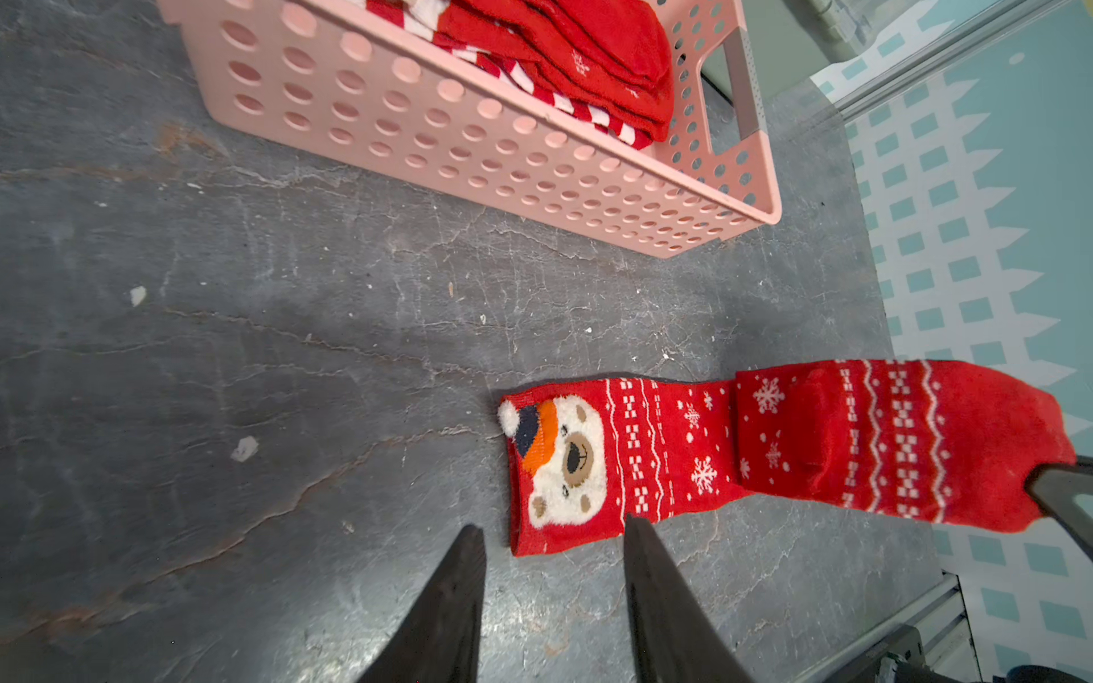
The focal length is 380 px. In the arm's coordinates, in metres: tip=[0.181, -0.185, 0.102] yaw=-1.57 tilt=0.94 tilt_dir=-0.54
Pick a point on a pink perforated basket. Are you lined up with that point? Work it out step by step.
Pink perforated basket: pixel (313, 77)
Spot straight below the gripper: (433, 508)
Gap right in the picture: about -0.069 m
Gap up in the picture: about 0.135 m
Picture right, in the arm's axes = (cos(yaw), sin(yaw)) = (cos(-1.57), sin(-1.57)) = (0.001, -1.000)
Picture up, in the arm's axes = (-sin(yaw), cos(yaw)) = (1.000, 0.001)
Move = gap right * picture right + gap up * picture up = -0.069 * (0.001, -1.000) + 0.135 * (1.000, 0.001) = (0.135, 0.069) m
New position = tip + move = (0.181, -0.185) + (0.135, 0.069) = (0.316, -0.116) m
Length of the move = sqrt(0.135^2 + 0.069^2) = 0.152 m
Lined up (within 0.02 m)? 0.152 >= 0.02, so no
